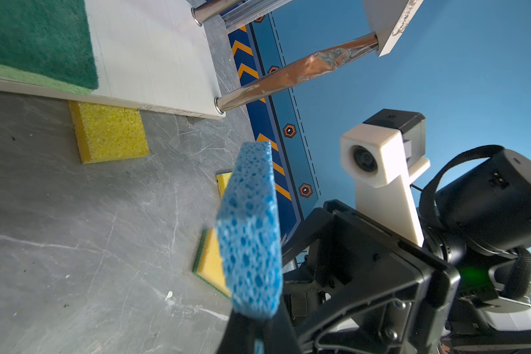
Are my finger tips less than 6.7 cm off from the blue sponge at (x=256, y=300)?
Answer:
Yes.
